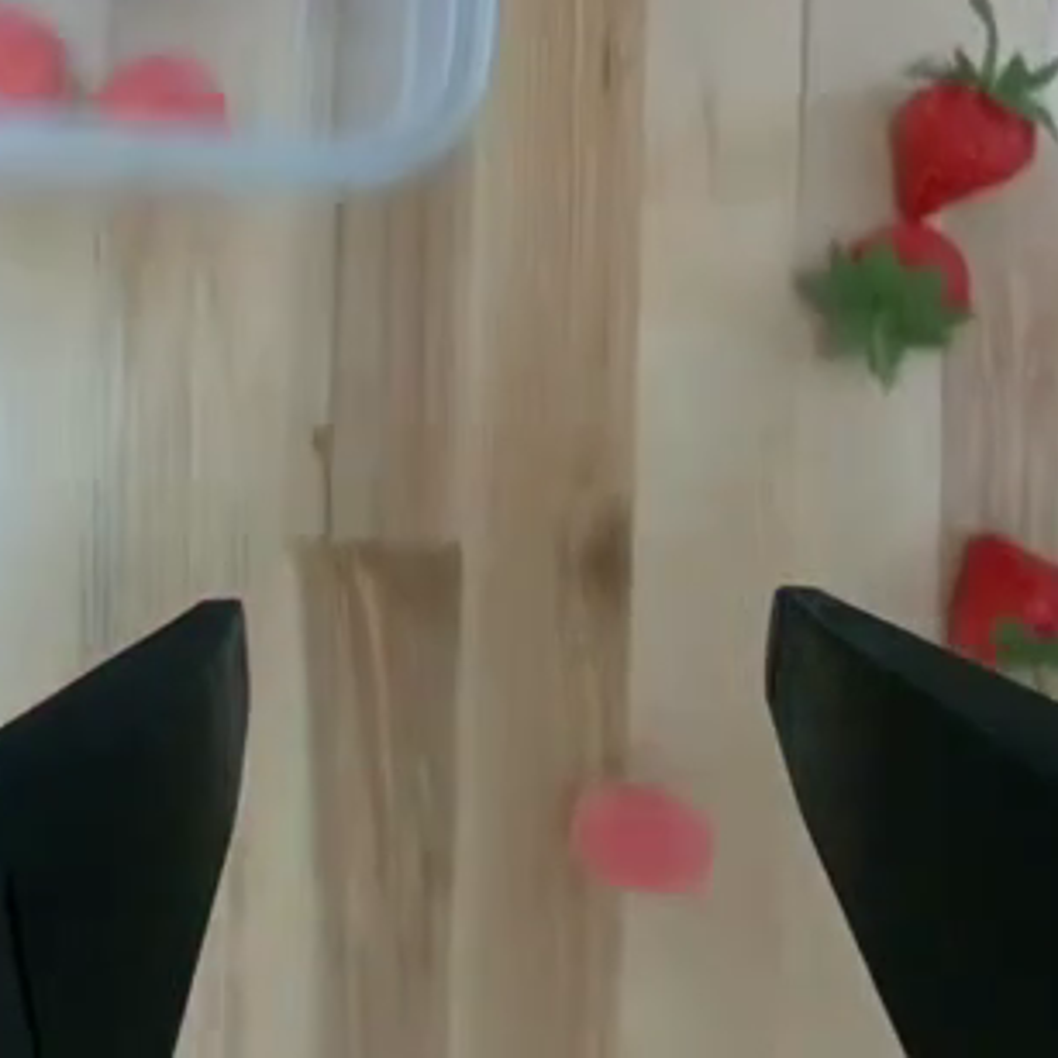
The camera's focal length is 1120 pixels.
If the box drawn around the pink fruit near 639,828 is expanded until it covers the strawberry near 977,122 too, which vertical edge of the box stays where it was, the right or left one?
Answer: left
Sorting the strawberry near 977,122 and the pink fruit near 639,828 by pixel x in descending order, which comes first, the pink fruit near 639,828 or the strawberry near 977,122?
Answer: the strawberry
